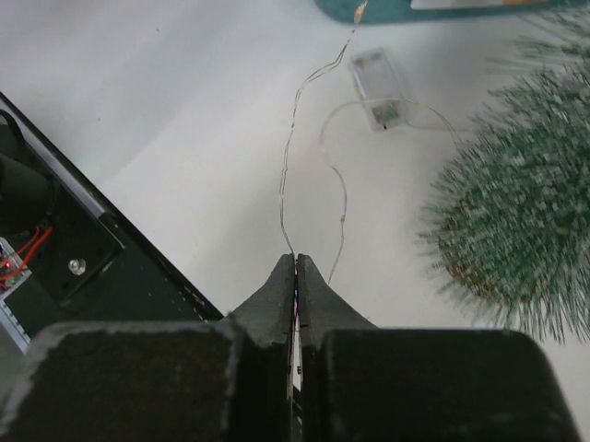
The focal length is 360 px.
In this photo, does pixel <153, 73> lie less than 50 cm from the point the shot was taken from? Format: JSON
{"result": true}
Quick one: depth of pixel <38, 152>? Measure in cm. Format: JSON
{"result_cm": 36.6}
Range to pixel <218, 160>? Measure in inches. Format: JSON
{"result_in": 13.4}
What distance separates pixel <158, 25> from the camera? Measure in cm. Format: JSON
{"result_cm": 39.5}
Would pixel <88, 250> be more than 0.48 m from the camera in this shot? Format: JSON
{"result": false}
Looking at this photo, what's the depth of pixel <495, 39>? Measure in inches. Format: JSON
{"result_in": 13.6}
